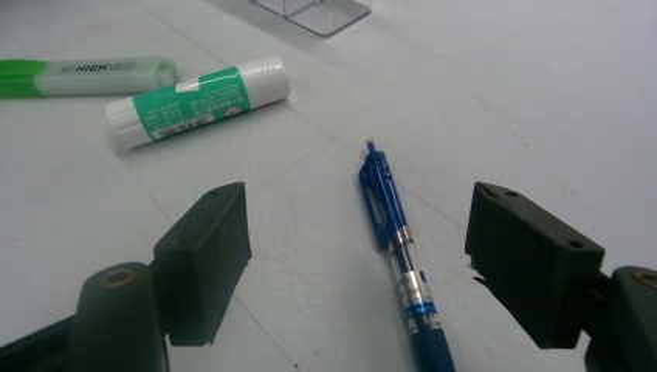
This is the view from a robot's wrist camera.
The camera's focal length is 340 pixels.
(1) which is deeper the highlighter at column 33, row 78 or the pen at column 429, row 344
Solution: highlighter
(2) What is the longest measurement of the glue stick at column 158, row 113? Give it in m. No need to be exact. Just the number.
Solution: 0.09
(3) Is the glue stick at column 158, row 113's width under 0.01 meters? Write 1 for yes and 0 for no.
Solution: 0
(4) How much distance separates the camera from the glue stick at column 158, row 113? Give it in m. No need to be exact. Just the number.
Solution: 0.17
